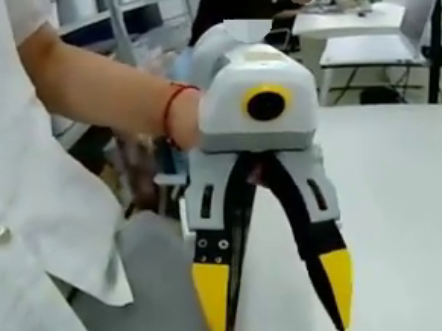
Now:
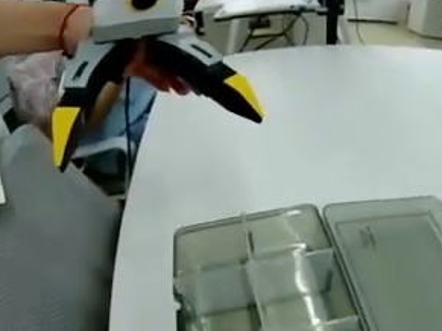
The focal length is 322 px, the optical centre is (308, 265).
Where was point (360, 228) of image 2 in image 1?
out of view
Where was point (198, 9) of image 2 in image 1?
[295, 32]
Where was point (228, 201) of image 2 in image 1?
hidden
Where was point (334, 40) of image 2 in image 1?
[436, 96]
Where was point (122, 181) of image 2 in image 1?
hidden
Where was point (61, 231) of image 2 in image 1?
[182, 325]
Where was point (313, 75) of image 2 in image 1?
[418, 150]
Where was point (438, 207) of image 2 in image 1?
out of view
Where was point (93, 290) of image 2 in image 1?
out of view
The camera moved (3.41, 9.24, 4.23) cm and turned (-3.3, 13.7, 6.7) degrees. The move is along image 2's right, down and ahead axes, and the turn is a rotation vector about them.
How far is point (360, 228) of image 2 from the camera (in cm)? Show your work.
Same point in image 1: out of view, so can't triangulate
Estimated depth ≈ 25.9 cm
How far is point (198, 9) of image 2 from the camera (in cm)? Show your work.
Same point in image 1: (295, 32)
Lens distortion: too large to triangulate
Estimated depth ≈ 145.8 cm
